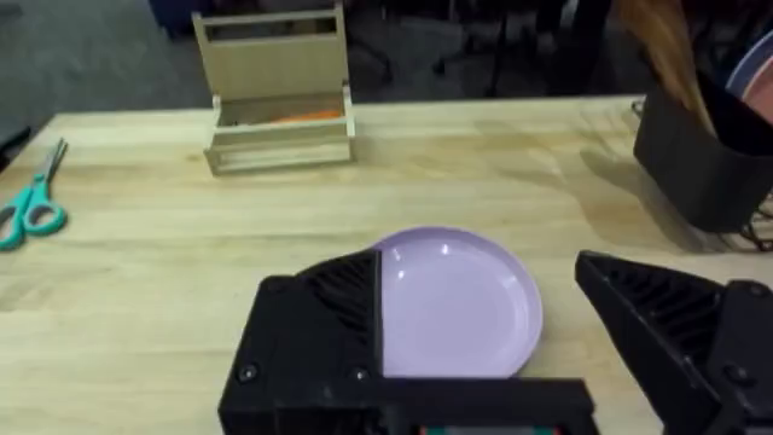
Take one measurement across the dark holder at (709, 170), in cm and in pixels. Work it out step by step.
True size ≈ 14.6 cm
Edges: (644, 113), (766, 196)
Apparent size = √((766 − 644)² + (196 − 113)²) = 148 px
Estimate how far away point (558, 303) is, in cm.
39.5
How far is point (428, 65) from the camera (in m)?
2.373
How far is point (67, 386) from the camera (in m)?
0.356
